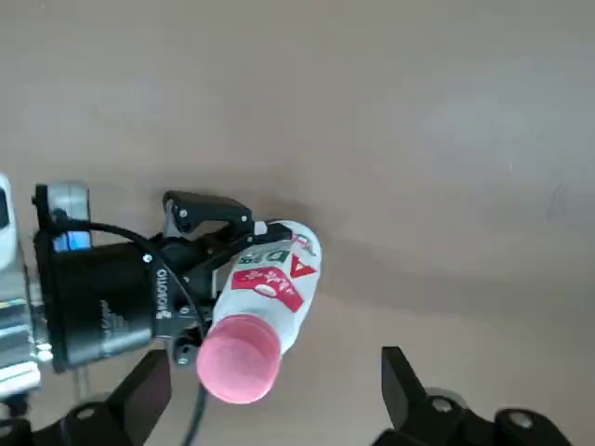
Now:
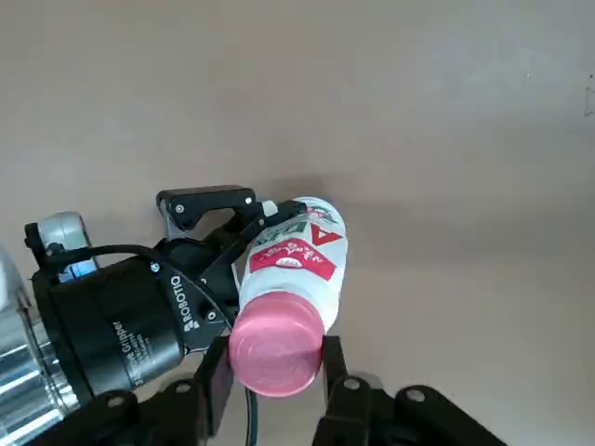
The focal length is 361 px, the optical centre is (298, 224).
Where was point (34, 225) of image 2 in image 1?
[45, 187]
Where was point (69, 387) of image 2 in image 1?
[49, 346]
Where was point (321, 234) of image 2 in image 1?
[298, 266]
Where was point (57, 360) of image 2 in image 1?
[45, 320]
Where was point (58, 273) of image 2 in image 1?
[55, 236]
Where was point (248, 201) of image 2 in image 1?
[244, 218]
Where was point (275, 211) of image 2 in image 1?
[264, 231]
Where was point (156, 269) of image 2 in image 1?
[148, 260]
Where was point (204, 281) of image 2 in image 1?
[186, 279]
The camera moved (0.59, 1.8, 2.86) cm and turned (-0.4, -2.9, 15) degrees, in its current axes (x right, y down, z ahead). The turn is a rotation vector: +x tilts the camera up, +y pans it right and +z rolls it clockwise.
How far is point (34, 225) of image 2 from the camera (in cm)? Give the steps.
In image 1: (45, 187)
Lens distortion: small
Without the rotation = (45, 187) rotated by (0.4, 2.9, -15) degrees = (70, 248)
Parallax in x = 70 - 34 = 36 px
Pixels from centre = 70 - 298 = -228 px
Depth = (focal length · move right - pixels from centre · move ahead) / parallax = (361 · 0.59 - (-228) · 2.86) / 36 = (212.99 - (-652.08)) / 36 = 865.07 / 36 = 24.0 cm
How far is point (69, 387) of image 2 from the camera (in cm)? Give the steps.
In image 1: (49, 346)
Lens distortion: small
Without the rotation = (49, 346) rotated by (0.4, 2.9, -15) degrees = (113, 396)
Parallax in x = 113 - 69 = 44 px
Pixels from centre = 113 - 298 = -185 px
Depth = (focal length · move right - pixels from centre · move ahead) / parallax = (361 · 0.59 - (-185) · 2.86) / 44 = (212.99 - (-529.1)) / 44 = 742.09 / 44 = 16.9 cm
